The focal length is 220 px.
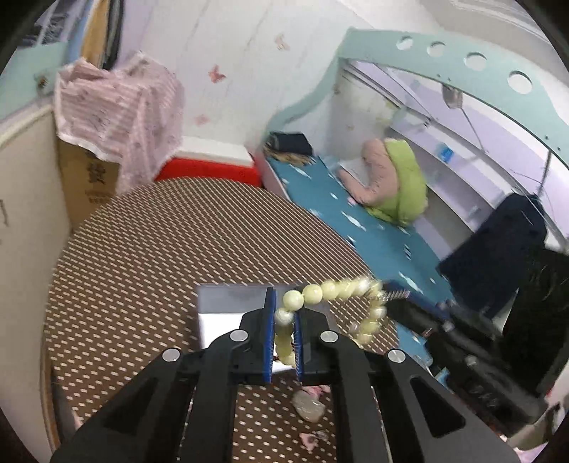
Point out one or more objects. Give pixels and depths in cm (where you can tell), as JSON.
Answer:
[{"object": "grey tray", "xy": [228, 303], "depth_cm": 20.4}, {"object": "translucent stone", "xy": [308, 410], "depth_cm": 19.5}, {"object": "bed", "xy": [356, 221], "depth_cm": 130.6}, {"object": "pale yellow-green bead bracelet", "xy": [313, 294]}, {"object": "dotted brown round table", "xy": [142, 249], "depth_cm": 27.3}]

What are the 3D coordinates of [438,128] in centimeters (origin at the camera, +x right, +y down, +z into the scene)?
(135.9, -98.1, 142.4)

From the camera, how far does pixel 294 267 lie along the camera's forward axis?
0.38 m

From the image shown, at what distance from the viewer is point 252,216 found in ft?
1.42

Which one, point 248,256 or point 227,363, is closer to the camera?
point 227,363

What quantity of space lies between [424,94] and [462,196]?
1.08m

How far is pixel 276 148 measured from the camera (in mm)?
1451

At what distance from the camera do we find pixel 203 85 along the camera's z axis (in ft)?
3.85

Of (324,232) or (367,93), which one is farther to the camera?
(367,93)

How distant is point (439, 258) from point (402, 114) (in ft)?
4.71

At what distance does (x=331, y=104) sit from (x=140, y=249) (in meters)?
1.82

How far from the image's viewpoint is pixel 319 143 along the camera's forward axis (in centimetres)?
182.0

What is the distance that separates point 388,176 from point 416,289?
2.597ft

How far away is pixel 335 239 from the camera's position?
1.617 feet

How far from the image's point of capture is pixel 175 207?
0.36 metres

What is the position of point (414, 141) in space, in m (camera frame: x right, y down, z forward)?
(1.164, -0.880, 1.598)

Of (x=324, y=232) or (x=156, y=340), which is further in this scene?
(x=324, y=232)

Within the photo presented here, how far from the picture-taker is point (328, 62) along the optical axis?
50.33 inches
